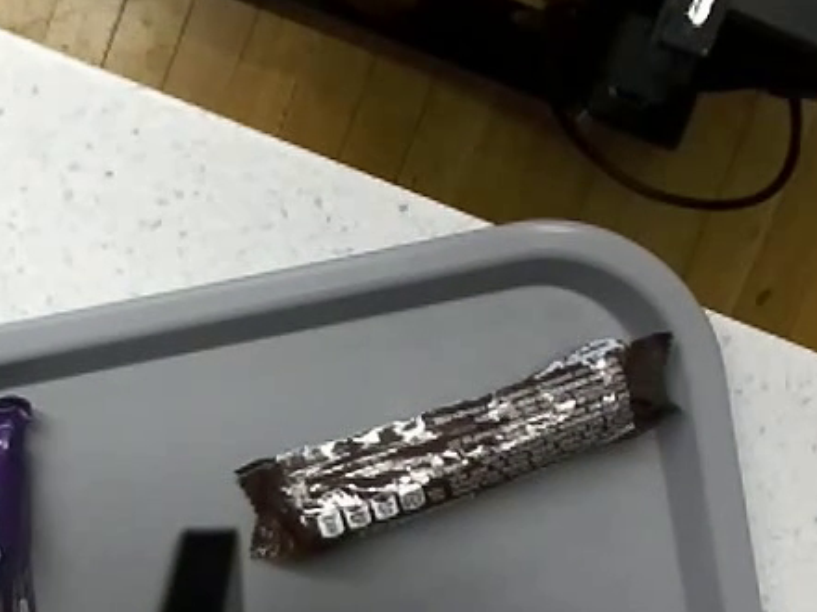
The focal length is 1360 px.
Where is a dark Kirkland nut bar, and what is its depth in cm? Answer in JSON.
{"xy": [335, 488], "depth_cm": 40.7}
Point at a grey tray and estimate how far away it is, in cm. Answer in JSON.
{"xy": [557, 599], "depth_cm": 44.1}
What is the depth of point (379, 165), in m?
1.264
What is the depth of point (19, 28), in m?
1.226
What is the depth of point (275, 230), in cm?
42.4
